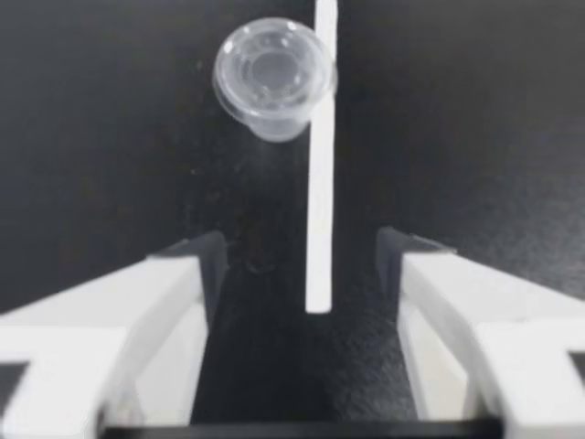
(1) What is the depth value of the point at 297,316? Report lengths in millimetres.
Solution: About 213 mm
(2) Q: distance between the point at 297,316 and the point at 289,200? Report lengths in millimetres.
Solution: About 46 mm
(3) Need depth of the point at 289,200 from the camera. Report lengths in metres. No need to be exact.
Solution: About 0.23 m
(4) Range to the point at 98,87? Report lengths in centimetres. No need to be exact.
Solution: About 25 cm
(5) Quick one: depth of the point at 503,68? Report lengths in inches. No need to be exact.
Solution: About 10 in
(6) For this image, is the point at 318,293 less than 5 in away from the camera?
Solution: No
